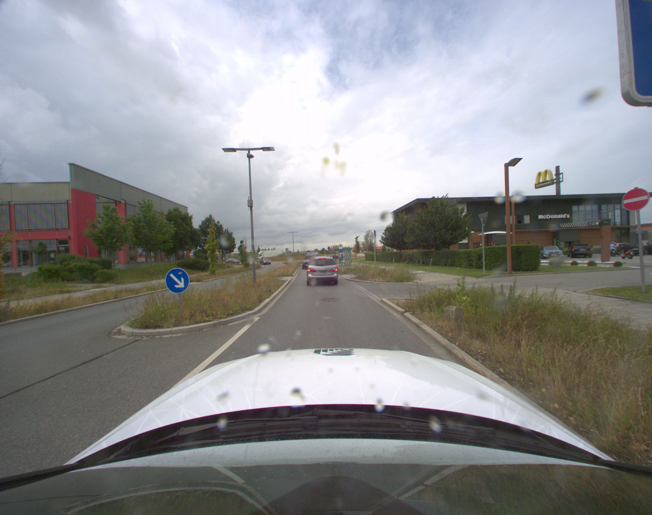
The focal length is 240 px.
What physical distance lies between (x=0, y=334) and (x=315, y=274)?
10.0 m

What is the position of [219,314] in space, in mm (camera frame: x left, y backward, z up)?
(2777, -6120, -1437)

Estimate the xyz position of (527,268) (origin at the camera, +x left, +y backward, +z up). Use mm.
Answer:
(-11206, -13874, -717)

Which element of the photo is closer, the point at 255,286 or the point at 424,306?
the point at 424,306

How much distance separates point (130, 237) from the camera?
21892mm

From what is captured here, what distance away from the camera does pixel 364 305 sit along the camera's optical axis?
7.41 m

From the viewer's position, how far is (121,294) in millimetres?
11732

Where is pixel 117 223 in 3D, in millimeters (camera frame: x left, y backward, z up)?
(18362, -20972, 2783)

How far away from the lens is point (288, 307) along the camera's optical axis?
749 centimetres

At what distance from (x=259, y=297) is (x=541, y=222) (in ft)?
162

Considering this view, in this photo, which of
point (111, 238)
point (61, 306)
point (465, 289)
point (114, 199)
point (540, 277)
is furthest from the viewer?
point (114, 199)

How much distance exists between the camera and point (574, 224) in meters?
18.1

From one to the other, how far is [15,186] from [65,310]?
128ft

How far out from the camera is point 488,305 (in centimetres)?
525

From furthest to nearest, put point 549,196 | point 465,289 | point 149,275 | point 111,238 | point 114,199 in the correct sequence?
1. point 549,196
2. point 114,199
3. point 149,275
4. point 111,238
5. point 465,289

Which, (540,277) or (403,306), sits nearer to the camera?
(403,306)

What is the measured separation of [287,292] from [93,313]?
661 centimetres

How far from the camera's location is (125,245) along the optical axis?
2133 cm

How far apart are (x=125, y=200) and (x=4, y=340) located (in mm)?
35171

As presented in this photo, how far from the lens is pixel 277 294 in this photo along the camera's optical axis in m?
9.98

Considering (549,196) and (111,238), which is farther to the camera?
(549,196)

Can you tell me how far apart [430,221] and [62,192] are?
146 feet

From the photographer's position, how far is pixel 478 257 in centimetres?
1703
